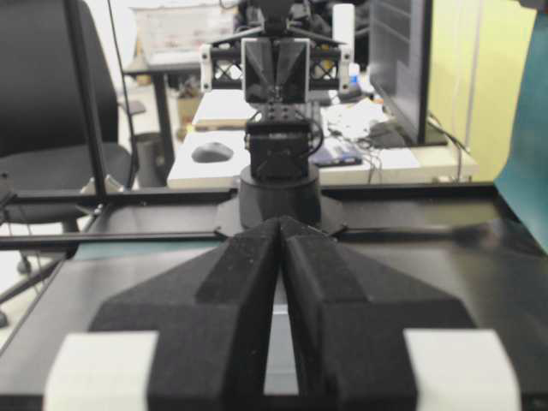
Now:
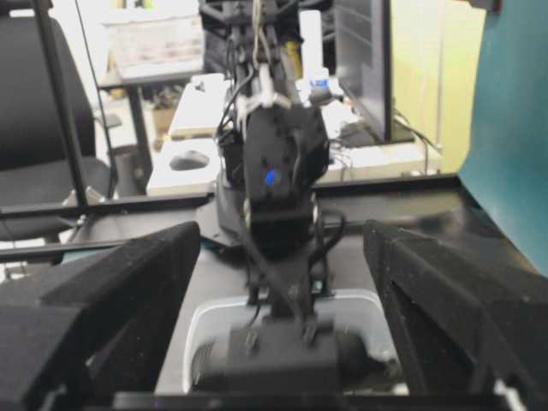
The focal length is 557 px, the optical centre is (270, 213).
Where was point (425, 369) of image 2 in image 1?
on the gripper
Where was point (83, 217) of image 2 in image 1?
[100, 206]
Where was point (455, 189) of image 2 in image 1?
[492, 199]
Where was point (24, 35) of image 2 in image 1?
[52, 16]
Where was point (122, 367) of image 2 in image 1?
on the gripper
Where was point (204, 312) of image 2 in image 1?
hidden
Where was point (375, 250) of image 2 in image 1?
on the gripper
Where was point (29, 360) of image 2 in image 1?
on the gripper
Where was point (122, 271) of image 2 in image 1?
on the gripper
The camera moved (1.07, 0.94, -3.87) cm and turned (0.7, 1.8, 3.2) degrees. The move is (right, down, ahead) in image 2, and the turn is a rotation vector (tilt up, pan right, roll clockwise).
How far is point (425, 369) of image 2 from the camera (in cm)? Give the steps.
In image 1: it moves with the camera, so can't triangulate
Depth ~ 11.7 cm
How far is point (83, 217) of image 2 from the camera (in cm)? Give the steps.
In image 1: (100, 206)
Lens distortion: small
Without the rotation = (100, 206) rotated by (-0.7, -1.8, -3.2) degrees = (81, 223)
Shift in y = 223 - 217 = 6 px, too small to triangulate
Depth ~ 91.6 cm
